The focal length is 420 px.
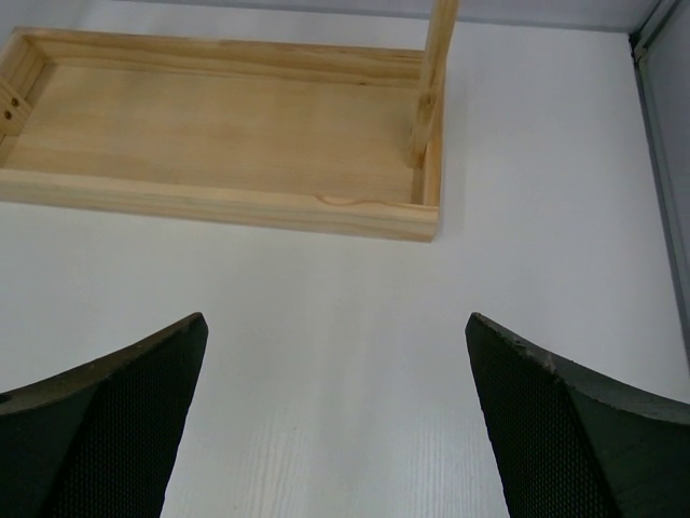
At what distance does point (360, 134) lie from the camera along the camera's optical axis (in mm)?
523

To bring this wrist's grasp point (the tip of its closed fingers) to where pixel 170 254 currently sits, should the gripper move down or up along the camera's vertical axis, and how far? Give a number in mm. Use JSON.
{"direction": "up", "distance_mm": 30}

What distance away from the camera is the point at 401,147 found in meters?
0.513

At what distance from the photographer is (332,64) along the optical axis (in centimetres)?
53.3

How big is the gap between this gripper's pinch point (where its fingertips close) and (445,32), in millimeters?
287

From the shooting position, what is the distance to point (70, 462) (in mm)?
74

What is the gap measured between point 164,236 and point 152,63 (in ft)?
0.862

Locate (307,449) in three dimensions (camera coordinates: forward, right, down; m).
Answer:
(0.385, -0.034, 0.171)

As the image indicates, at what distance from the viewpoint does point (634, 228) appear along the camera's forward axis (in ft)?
1.524

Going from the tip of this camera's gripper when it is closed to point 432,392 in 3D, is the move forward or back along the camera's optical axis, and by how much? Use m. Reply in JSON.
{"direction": "forward", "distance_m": 0.252}

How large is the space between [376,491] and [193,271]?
0.287 meters

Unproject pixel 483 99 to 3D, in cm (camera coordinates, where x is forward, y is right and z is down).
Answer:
(54.7, 18.1, -21.2)

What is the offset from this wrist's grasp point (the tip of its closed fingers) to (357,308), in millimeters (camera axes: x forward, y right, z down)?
(288, 16, 27)

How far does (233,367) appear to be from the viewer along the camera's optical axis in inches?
16.41

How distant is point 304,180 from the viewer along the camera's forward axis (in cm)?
49.8

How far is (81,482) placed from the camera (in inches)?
3.04

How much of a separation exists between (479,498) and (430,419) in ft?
0.246

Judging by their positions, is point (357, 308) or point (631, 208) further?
point (631, 208)

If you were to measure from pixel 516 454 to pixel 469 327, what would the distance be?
0.159 ft

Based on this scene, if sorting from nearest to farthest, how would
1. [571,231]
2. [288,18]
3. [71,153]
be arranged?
[571,231] < [71,153] < [288,18]

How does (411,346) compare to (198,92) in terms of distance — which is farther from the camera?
(198,92)

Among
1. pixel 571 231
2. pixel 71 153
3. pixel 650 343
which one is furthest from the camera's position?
pixel 71 153

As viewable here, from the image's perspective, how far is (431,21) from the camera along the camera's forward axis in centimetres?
33.6

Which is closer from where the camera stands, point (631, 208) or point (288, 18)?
point (631, 208)

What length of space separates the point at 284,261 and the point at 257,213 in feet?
0.195

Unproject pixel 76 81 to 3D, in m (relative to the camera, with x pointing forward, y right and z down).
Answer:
(0.577, -0.372, -0.250)

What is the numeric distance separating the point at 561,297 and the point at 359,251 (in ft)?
0.707
